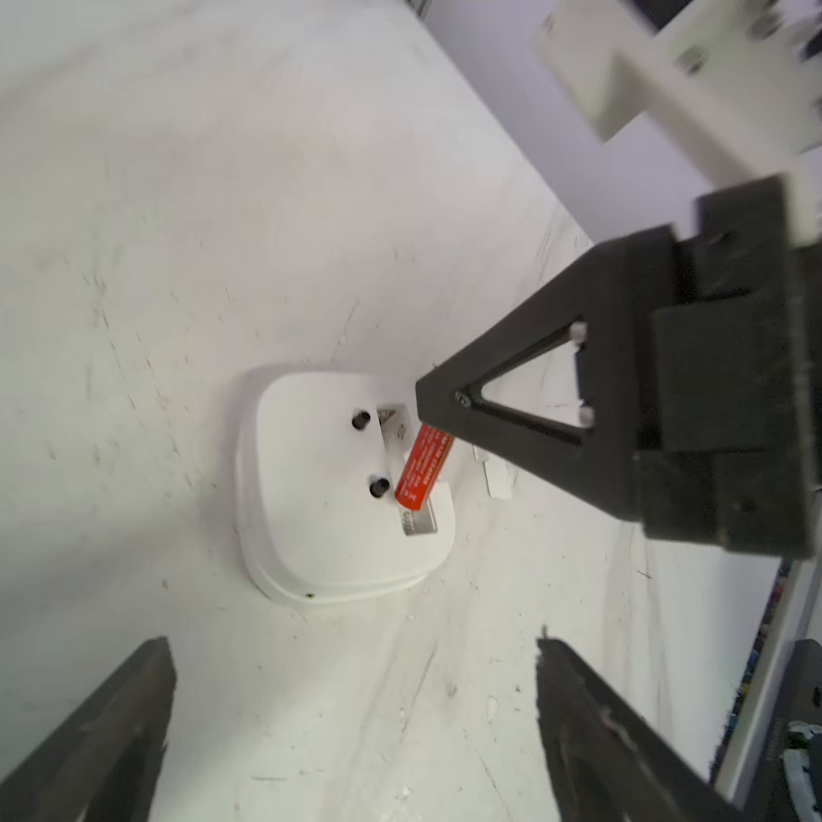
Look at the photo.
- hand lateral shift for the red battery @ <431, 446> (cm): right: 2.8
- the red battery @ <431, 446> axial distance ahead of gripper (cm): 9.2
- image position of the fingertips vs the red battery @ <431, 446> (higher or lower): lower
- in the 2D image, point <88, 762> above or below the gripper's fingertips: below
